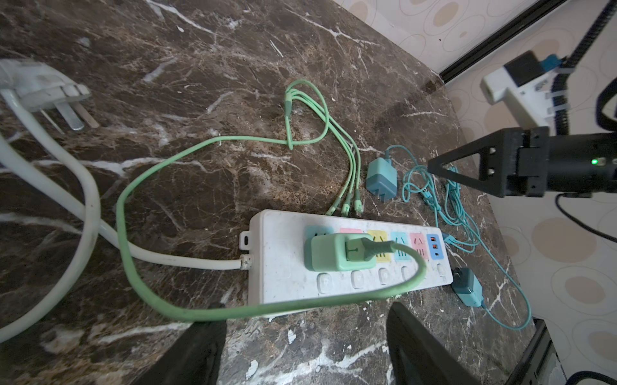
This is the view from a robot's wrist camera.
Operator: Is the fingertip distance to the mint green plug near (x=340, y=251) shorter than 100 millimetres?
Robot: Yes
